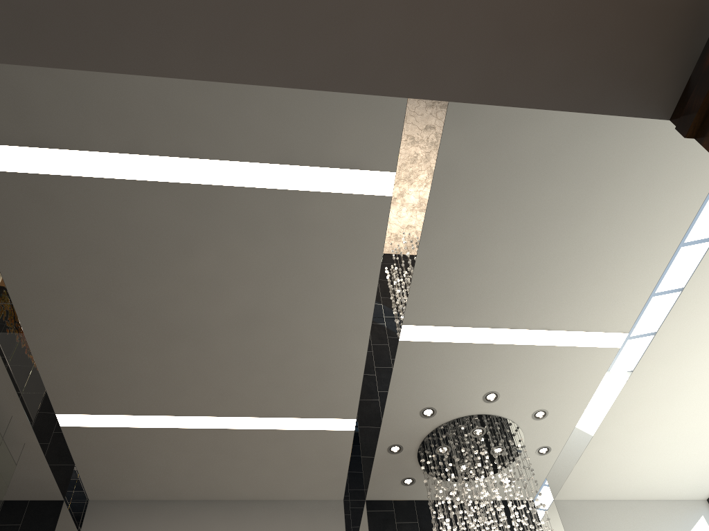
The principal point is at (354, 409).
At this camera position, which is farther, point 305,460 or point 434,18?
point 305,460

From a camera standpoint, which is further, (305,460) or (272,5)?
(305,460)

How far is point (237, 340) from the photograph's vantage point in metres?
5.75

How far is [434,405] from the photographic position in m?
6.64

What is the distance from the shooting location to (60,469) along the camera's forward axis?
700cm

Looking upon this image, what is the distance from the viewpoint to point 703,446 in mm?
7588

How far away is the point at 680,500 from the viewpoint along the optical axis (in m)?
8.49

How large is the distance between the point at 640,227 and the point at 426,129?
212cm

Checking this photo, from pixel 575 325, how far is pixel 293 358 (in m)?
2.81

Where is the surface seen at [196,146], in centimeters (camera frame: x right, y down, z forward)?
(-116, -192, 437)

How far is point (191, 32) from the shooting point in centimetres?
112

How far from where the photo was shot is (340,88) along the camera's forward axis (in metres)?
1.21

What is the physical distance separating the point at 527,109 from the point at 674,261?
2.14 m

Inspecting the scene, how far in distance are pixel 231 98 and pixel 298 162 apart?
636 mm

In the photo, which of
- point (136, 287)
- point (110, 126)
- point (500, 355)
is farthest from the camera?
point (500, 355)

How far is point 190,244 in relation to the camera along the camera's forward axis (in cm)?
495

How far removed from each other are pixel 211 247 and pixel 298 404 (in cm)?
206

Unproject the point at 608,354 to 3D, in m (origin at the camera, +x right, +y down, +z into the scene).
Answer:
(2.65, -0.57, 6.24)

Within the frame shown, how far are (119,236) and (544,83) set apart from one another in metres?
4.35

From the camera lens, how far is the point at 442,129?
4404mm

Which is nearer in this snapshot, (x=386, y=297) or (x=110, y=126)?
(x=110, y=126)

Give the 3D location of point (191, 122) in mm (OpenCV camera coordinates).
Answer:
(-1158, -2038, 4239)

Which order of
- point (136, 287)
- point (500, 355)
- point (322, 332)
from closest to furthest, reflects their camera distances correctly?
point (136, 287) < point (322, 332) < point (500, 355)
